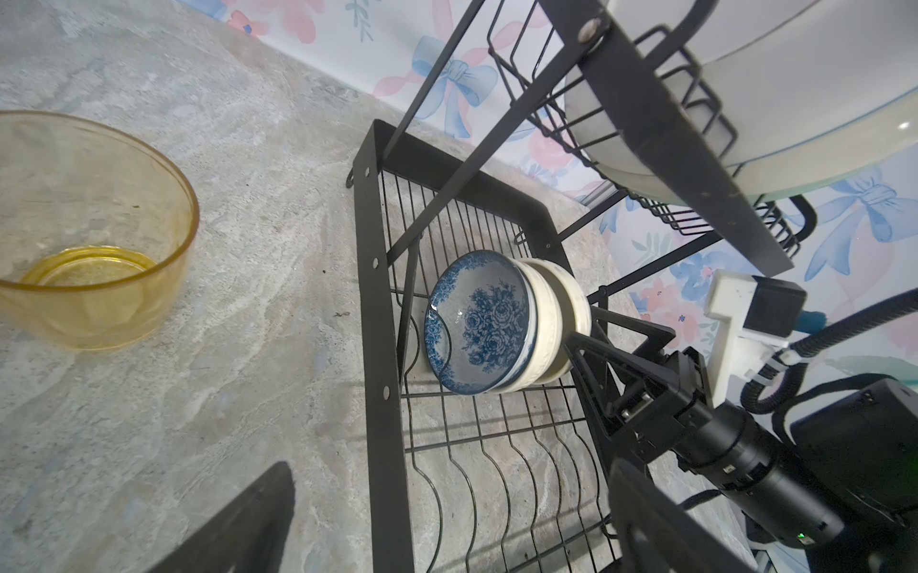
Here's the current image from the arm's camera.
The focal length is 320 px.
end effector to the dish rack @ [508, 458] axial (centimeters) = 15.3
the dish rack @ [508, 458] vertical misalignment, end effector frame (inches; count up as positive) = -7.5
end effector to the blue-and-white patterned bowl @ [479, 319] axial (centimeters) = 20.1
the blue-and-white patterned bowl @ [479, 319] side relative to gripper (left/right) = right
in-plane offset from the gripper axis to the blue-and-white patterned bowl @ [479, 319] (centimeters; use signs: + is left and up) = -3.0, -6.9
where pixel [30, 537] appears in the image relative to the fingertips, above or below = below
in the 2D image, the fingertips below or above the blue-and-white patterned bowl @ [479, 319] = below
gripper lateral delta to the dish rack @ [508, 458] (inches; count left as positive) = -2.3
